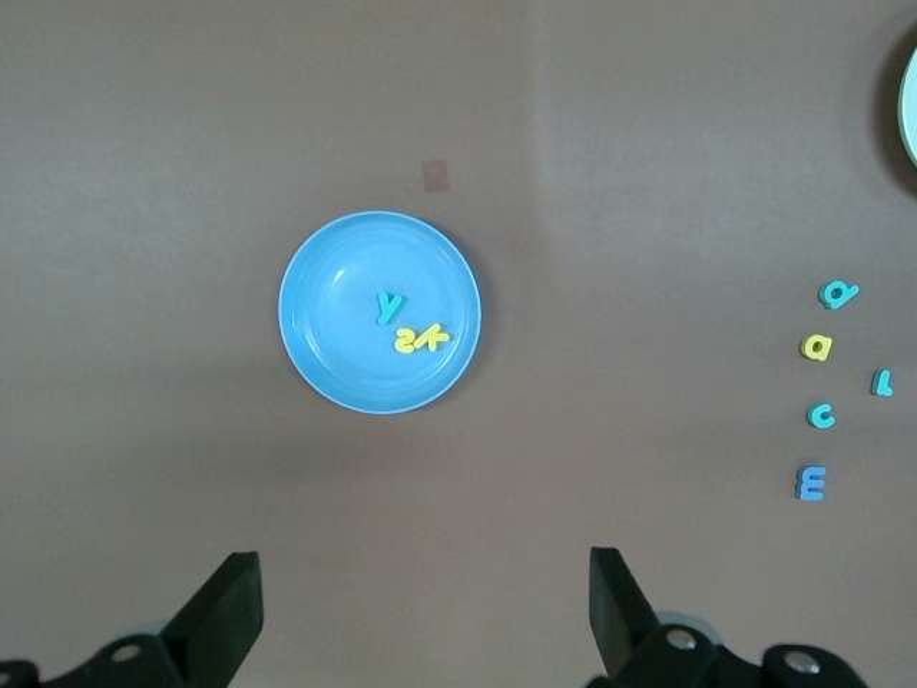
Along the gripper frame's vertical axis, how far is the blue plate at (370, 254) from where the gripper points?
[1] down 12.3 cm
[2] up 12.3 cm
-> [2] up 12.3 cm
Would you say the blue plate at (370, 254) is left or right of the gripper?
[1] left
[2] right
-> [1] left
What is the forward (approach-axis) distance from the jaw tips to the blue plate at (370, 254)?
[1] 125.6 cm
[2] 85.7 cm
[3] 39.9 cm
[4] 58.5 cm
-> [3] 39.9 cm
